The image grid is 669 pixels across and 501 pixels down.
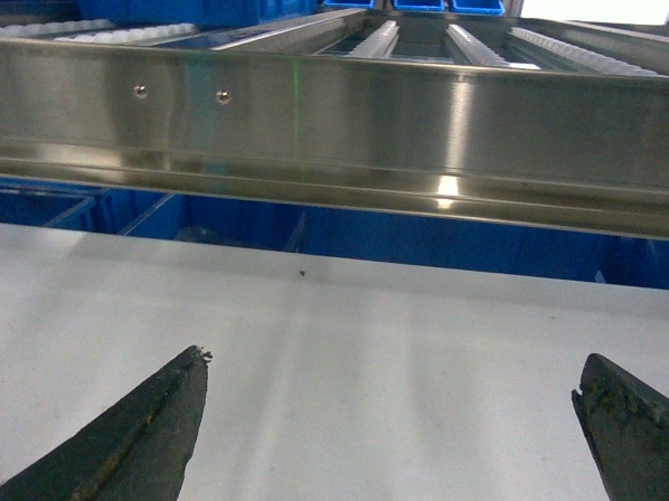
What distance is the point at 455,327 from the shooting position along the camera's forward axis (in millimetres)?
336

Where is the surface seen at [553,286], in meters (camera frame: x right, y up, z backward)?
(0.186, -0.031, -0.370)

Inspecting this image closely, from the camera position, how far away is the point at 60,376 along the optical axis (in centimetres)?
30.4

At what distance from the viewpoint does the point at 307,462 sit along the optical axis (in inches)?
10.09

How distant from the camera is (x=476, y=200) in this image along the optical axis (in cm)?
30.5

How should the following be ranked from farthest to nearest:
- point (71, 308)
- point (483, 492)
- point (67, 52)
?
point (71, 308)
point (67, 52)
point (483, 492)

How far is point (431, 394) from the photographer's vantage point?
292 millimetres

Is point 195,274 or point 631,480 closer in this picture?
point 631,480

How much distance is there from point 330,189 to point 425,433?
0.569ft

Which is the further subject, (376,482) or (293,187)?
(293,187)

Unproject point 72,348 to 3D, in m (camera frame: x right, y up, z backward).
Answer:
(-0.188, -0.070, -0.322)

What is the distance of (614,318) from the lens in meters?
0.345

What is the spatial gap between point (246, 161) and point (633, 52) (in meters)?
0.673

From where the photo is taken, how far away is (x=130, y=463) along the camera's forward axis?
0.232ft

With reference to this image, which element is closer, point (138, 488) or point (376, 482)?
point (138, 488)

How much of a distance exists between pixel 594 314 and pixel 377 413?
200mm

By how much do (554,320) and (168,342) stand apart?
29.4cm

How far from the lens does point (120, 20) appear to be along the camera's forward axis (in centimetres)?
77.9

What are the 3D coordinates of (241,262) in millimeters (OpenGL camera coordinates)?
(-82, -10, -393)

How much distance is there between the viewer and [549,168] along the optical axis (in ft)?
0.926

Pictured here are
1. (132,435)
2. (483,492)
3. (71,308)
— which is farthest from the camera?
(71,308)

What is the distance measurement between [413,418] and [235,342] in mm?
136
